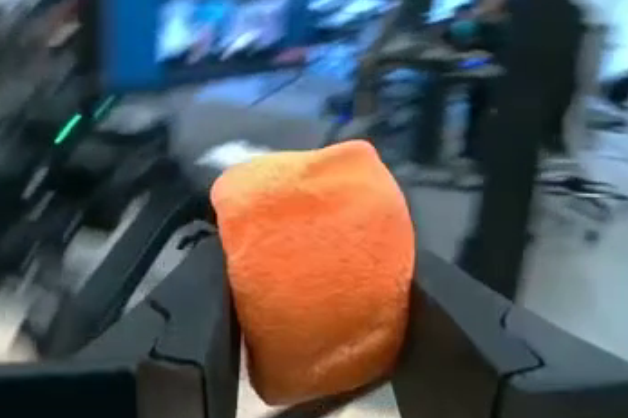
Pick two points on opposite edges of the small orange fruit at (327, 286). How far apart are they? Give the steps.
Real size ≈ 3.8 cm
Opposite edges: (297, 153), (351, 389)
Size in the image = √((351 − 297)² + (389 − 153)²) = 242 px
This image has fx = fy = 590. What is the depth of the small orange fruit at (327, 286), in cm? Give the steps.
Distance from the camera = focal length × real size ÷ size in the image = 590 × 3.8 ÷ 242 = 9.3 cm
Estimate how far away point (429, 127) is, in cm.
308.1
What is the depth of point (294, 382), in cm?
8.8
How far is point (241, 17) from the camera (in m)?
1.164
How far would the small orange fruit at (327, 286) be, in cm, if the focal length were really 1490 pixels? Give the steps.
Distance from the camera = focal length × real size ÷ size in the image = 1490 × 3.8 ÷ 242 = 23.4 cm
